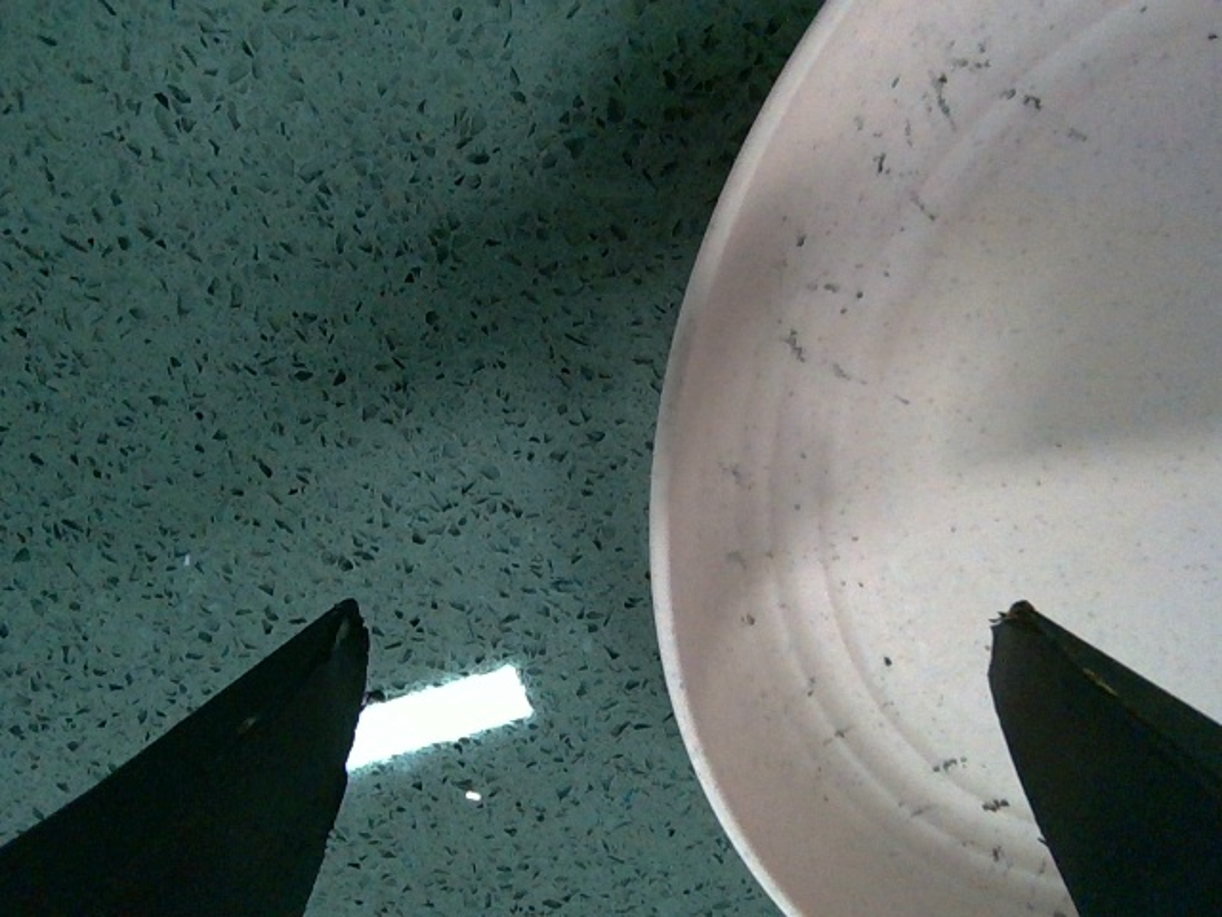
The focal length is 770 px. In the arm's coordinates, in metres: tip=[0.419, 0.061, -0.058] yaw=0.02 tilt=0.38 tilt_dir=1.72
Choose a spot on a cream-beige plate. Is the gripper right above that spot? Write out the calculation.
Cream-beige plate: at (944, 396)
Spot straight below the gripper: (676, 621)
Error right in the image ~ 0.046 m
Error up in the image ~ 0.031 m
Image right, in the arm's axes = (cos(yaw), sin(yaw)) = (cos(0.02), sin(0.02)) = (1.000, 0.020)
Image up, in the arm's axes = (-sin(yaw), cos(yaw)) = (-0.020, 1.000)
Move = error right * image right + error up * image up = 0.046 * (1.000, 0.020) + 0.031 * (-0.020, 1.000) = (0.045, 0.032) m
Target = tip + move = (0.419, 0.061) + (0.045, 0.032) = (0.464, 0.093) m
Distance to move = sqrt(0.045**2 + 0.032**2) = 0.055 m
Lined up (within 0.02 m)? 0.055 >= 0.02, so no
